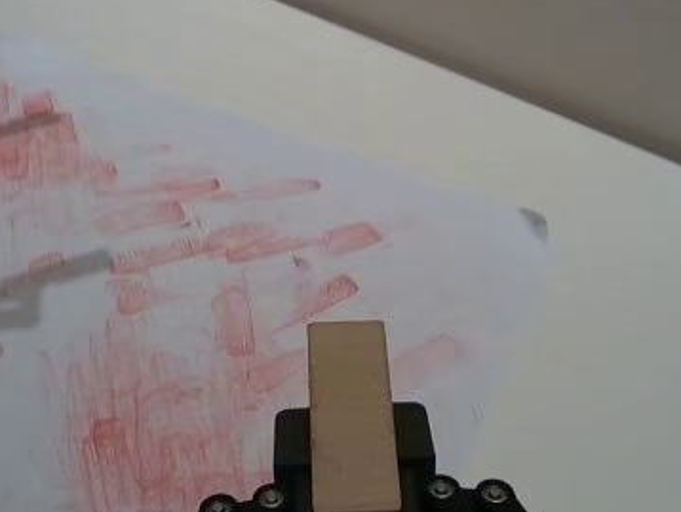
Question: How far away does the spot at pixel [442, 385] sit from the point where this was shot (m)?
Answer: Somewhere near 0.240 m.

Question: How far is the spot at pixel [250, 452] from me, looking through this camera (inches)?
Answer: Approximately 8.6 in.

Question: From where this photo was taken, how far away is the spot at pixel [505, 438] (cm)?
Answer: Somewhere near 23.0 cm.

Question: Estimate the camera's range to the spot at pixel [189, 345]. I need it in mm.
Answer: About 241 mm from the camera.

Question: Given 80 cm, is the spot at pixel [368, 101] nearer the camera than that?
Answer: Yes.

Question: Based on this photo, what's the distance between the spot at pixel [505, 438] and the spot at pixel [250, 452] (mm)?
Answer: Around 77 mm, point to point.

